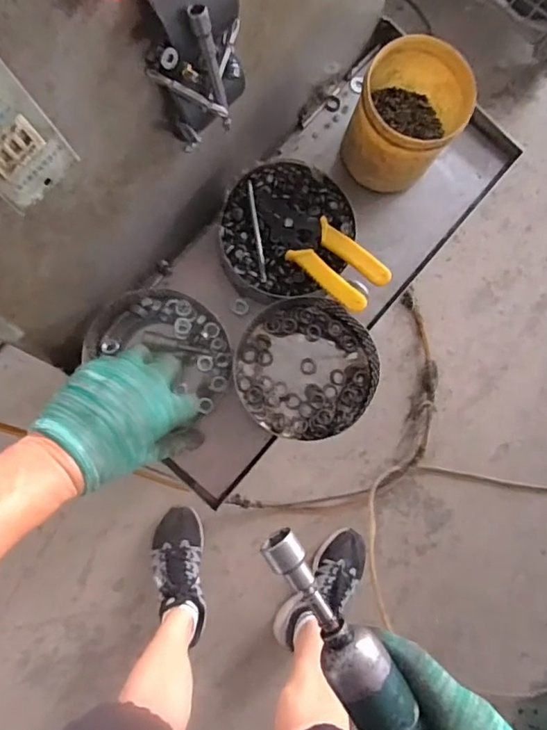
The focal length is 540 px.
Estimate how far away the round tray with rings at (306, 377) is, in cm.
52.7
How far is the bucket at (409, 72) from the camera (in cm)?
52.0
